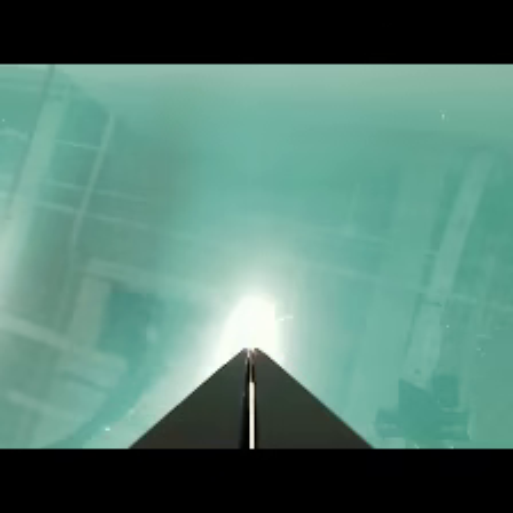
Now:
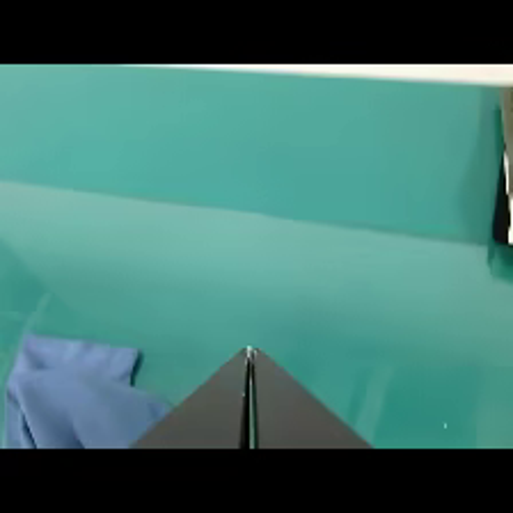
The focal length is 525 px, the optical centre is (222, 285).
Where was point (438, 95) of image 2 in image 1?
out of view
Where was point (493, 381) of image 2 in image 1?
out of view
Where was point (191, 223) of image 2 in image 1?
out of view
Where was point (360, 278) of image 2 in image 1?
out of view
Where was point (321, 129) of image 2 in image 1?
out of view
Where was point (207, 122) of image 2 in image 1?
out of view
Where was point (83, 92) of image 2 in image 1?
out of view
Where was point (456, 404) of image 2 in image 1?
out of view
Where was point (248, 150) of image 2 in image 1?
out of view
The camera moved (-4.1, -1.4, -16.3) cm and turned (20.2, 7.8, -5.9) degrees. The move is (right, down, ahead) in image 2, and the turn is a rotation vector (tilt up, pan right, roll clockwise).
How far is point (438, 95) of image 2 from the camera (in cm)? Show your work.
In image 1: out of view, so can't triangulate
Estimated depth ≈ 74.6 cm
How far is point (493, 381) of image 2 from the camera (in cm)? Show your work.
In image 1: out of view, so can't triangulate
Estimated depth ≈ 58.3 cm
